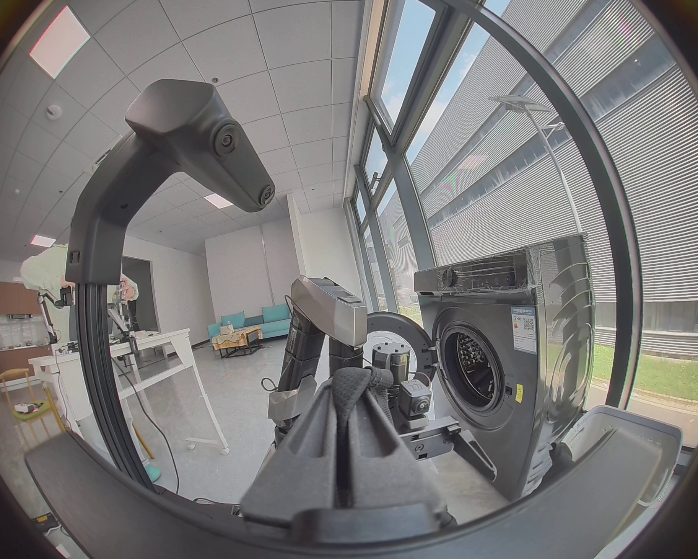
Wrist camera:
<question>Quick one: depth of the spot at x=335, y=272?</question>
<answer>196.4 inches</answer>
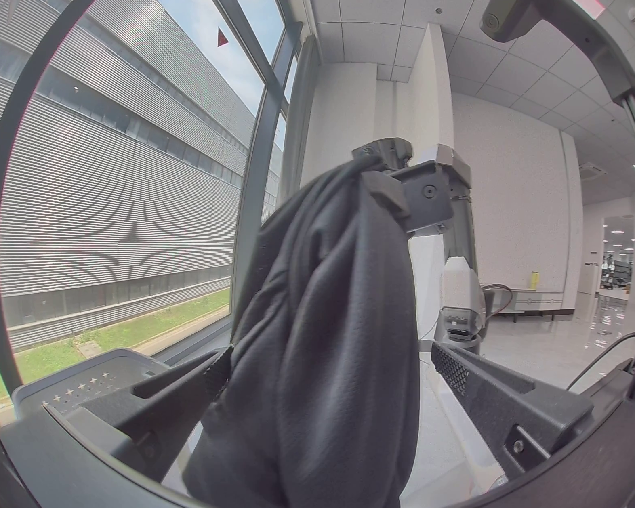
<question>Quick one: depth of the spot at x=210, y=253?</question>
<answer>44.4 inches</answer>
